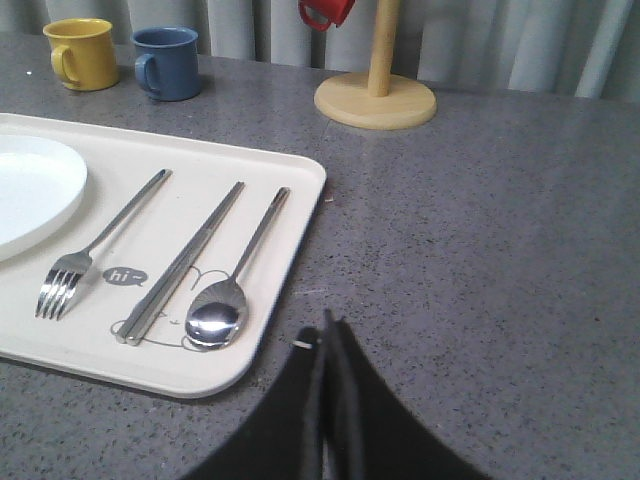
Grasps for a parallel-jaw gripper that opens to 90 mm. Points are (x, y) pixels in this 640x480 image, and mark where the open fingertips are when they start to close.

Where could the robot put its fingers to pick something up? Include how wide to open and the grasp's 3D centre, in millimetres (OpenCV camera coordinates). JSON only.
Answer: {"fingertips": [[232, 250], [268, 260]], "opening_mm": 30, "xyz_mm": [-50, 20, 368]}

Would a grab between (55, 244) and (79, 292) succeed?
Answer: No

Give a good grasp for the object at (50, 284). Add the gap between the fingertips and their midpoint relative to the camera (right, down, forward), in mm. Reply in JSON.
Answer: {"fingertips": [[91, 235], [124, 241]], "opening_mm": 27, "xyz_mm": [-159, 8, 376]}

